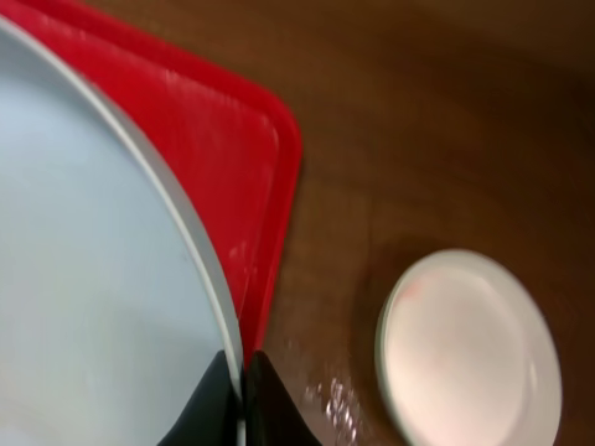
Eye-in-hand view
The gap from the gripper tips to the white plate at <469, 372> is around 33.6 cm.
